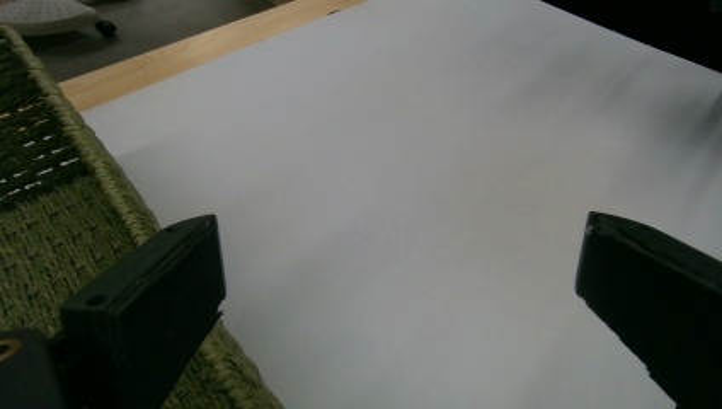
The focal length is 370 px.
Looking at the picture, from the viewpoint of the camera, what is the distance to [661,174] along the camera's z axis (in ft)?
1.122

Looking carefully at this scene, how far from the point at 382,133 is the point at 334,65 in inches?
4.85

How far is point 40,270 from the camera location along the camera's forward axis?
0.245 m

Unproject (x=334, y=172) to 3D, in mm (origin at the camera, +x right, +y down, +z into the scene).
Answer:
(-21, -27, 319)

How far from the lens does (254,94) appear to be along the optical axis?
380mm

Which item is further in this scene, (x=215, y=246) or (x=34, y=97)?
(x=34, y=97)

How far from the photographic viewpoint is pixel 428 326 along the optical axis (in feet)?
0.791

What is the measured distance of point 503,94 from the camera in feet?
1.328

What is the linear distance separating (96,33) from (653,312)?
1.914 meters

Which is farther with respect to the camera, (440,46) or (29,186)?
(440,46)

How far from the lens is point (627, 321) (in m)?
0.075

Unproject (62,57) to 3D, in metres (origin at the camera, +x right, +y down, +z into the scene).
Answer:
(-1.099, -0.542, 1.352)

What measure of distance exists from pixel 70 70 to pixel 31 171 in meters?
1.385

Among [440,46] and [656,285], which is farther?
[440,46]

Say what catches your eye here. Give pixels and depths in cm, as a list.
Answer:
- white table sheet (409, 171): 32.5 cm

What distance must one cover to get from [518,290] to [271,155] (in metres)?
0.227

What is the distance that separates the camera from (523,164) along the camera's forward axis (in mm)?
339

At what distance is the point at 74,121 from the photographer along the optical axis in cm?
17.3
